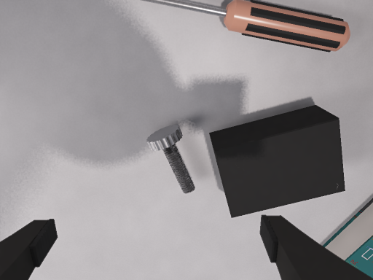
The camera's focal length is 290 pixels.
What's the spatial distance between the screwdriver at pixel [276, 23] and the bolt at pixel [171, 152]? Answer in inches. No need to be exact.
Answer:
3 inches
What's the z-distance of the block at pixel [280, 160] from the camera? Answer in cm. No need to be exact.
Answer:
14 centimeters
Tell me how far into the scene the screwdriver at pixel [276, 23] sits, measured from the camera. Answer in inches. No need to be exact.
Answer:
5 inches
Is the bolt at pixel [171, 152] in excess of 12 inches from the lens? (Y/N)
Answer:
N
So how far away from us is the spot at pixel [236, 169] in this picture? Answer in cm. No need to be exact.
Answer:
15 centimeters
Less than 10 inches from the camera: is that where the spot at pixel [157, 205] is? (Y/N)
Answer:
Y
